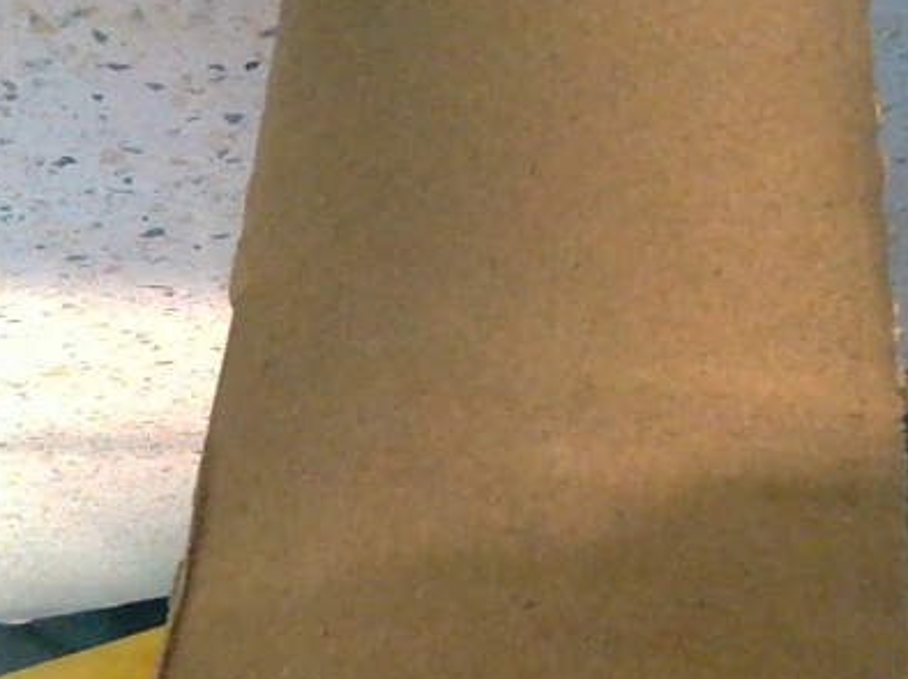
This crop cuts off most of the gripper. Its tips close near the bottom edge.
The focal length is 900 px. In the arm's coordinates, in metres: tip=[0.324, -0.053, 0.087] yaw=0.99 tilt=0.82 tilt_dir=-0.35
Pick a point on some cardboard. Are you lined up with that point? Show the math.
Cardboard: pixel (542, 599)
Spot straight below the gripper: (375, 19)
Gap right in the image ~ 0.004 m
Gap up in the image ~ 0.027 m (measured in the arm's xy plane; from this camera angle, the point appears below the landing spot)
Image right, in the arm's axes = (cos(yaw), sin(yaw)) = (cos(0.99), sin(0.99)) = (0.549, 0.836)
Image up, in the arm's axes = (-sin(yaw), cos(yaw)) = (-0.836, 0.549)
Move = gap right * image right + gap up * image up = 0.004 * (0.549, 0.836) + 0.027 * (-0.836, 0.549) = (-0.020, 0.018) m
Goal = tip + move = (0.324, -0.053) + (-0.020, 0.018) = (0.304, -0.035) m
Distance to move = sqrt((-0.020)**2 + 0.018**2) = 0.027 m
Lined up (within 0.02 m)? 0.027 >= 0.02, so no
